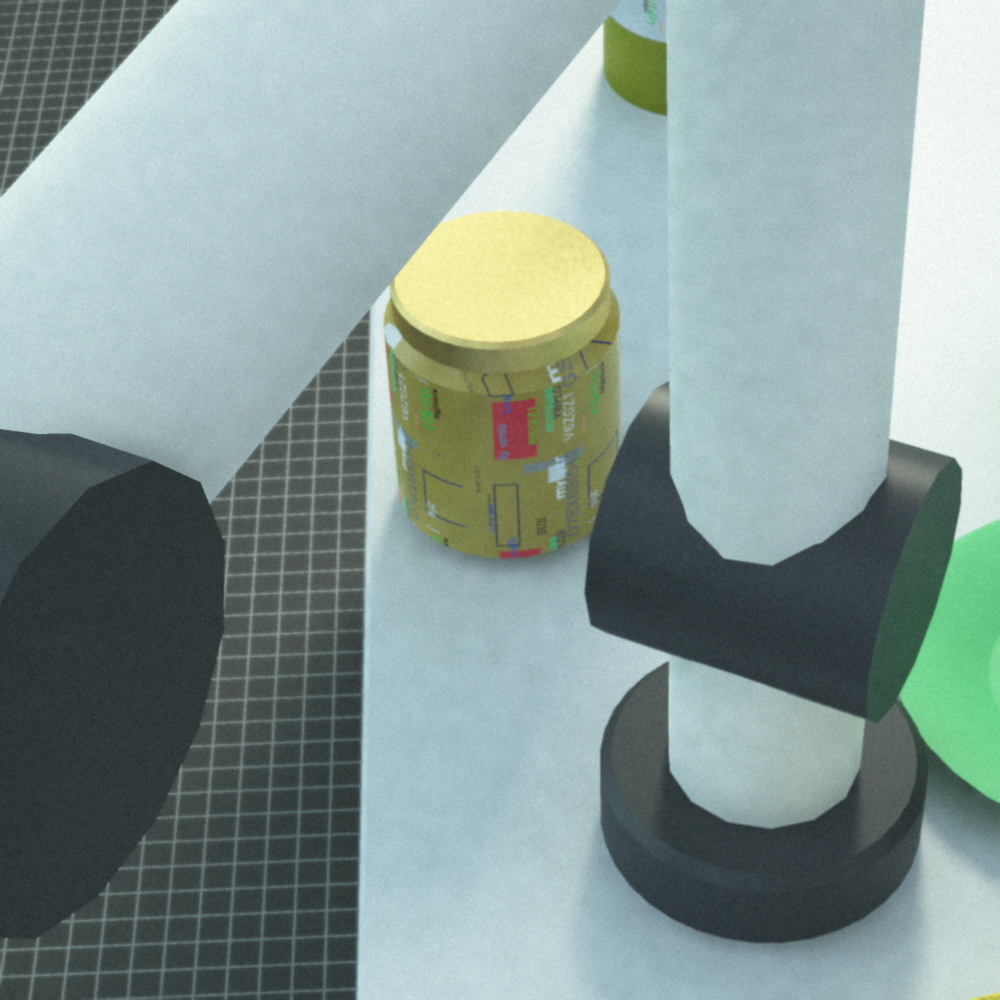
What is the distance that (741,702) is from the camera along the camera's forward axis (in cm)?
74.4

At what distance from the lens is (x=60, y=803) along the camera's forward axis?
15.74 inches

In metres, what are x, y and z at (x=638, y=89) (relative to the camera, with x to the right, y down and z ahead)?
(0.064, -0.191, 1.131)

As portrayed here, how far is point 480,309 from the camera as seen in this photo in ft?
2.83

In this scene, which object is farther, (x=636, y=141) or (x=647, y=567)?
(x=636, y=141)

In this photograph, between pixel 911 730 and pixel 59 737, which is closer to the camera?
pixel 59 737

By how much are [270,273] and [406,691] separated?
1.550 ft

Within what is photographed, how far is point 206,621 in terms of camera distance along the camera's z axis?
42.9 cm

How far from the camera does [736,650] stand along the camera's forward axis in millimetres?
715

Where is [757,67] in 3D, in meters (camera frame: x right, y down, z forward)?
(0.061, -0.103, 0.576)

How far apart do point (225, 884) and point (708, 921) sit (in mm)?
985

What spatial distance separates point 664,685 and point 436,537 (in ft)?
0.44

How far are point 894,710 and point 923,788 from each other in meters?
0.03

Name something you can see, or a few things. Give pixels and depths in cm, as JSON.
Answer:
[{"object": "jar", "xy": [504, 383], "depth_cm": 86.0}]

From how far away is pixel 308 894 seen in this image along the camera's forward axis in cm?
171.6

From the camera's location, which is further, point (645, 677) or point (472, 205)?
point (472, 205)

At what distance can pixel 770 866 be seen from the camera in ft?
2.53

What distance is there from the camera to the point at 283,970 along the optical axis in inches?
65.75
